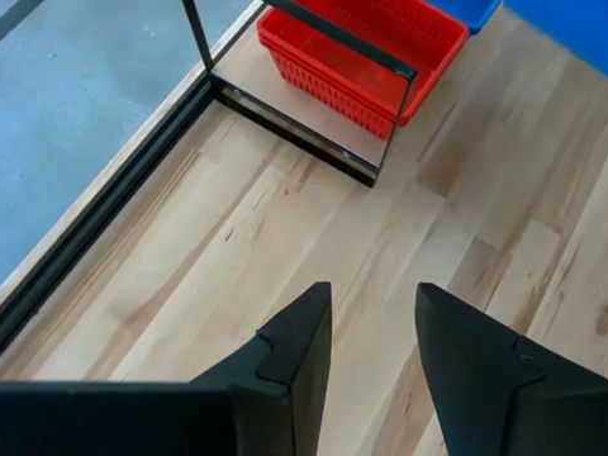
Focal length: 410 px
Find the distance between the spot at pixel 298,384 and the camera.
Approx. 6.1 cm
Quick one: depth of the spot at pixel 176,128?
Approx. 44.2 cm
In this photo, does the spot at pixel 133,364 lie less than 20 cm from the point the shot was taken from? Return a boolean.
False
What distance separates the spot at pixel 313,67 from the camera?
Approx. 34.8 cm
How far is the spot at pixel 81,386 from where the picture was taken?
Approx. 3.6 cm
Along the viewing direction, how far away is the spot at pixel 606,302?
Approx. 38.2 cm
